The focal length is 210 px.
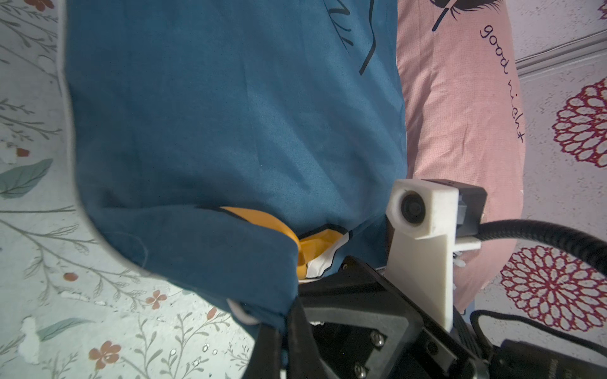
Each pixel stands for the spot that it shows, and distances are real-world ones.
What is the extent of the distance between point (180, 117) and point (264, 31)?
0.096m

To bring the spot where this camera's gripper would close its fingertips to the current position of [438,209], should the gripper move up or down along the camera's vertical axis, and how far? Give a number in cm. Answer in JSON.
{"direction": "up", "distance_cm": 4.0}

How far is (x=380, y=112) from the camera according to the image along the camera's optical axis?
243mm

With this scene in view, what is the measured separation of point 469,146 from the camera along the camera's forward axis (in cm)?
30.9

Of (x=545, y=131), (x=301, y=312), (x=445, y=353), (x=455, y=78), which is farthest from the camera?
(x=545, y=131)

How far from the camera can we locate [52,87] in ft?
0.493

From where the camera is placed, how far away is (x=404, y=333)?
0.099 meters

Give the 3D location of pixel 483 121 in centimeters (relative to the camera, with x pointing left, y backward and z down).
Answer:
(-27.9, -31.3, -9.2)

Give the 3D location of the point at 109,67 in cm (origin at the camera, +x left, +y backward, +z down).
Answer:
(11.3, -12.9, -6.9)

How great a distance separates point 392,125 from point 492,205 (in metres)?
0.207

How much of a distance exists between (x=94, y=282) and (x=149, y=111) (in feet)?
0.431

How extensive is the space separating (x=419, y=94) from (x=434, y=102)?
0.023 m

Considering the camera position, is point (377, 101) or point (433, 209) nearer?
point (433, 209)

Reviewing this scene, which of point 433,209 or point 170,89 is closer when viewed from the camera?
point 433,209

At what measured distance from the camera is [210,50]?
149mm

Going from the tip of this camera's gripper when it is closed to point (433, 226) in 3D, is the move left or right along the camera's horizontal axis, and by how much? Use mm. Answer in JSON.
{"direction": "right", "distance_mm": 70}

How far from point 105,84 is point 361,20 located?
24.9cm

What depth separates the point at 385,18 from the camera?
273 mm

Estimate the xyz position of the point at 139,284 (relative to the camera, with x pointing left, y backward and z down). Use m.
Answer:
(0.130, -0.178, 0.076)

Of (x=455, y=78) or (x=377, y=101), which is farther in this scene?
(x=455, y=78)

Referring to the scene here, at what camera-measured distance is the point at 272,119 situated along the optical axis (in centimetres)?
16.8

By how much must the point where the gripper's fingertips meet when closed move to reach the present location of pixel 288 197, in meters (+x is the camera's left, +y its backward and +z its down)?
(0.006, -0.079, -0.043)

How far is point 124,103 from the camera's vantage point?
5.21 inches

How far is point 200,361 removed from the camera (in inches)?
8.03

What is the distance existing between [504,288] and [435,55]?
68.2 cm

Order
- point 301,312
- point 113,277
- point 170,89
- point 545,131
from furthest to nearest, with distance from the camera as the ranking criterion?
point 545,131, point 113,277, point 170,89, point 301,312

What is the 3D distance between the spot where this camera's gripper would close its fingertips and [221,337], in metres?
0.169
